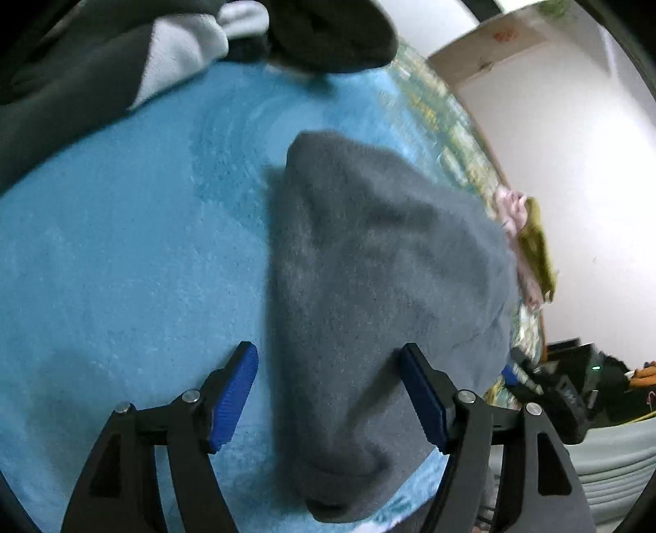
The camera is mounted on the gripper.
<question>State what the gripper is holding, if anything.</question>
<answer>The gripper's jaws are open and do not appear to be holding anything.</answer>
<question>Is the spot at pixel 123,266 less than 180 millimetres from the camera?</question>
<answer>yes</answer>
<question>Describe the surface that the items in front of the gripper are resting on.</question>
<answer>They are resting on a blue surface with a mottled, painted look and a patterned green and yellow area toward its far edge.</answer>
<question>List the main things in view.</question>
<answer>In view are a grey piece of fabric, a dark and light grey fabric item at the top left, a blue surface, pink and olive cloths at its edge, some dark equipment on the right, and a black gripper with blue pads.</answer>
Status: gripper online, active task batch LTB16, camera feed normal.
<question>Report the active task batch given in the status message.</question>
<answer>The active task batch is LTB16.</answer>
